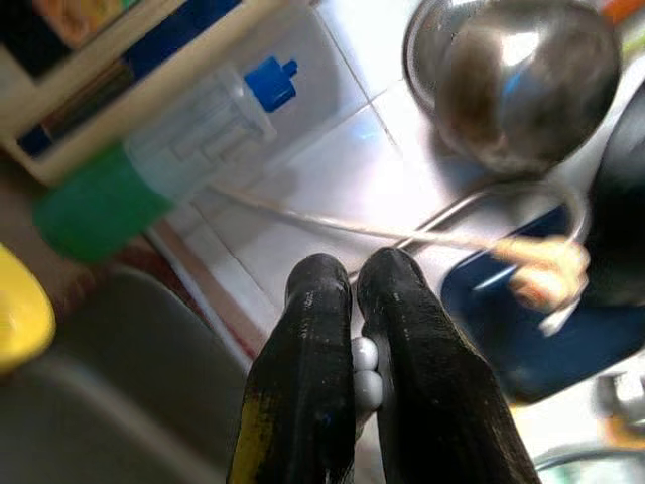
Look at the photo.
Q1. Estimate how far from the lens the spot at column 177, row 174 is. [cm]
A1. About 27.0 cm.

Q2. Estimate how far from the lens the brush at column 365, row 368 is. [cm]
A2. About 7.8 cm.

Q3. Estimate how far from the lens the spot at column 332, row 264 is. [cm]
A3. About 9.4 cm.

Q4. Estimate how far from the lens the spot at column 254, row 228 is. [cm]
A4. About 48.7 cm.

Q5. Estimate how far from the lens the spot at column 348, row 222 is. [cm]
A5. About 46.5 cm.

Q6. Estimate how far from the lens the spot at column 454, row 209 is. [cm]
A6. About 50.2 cm.

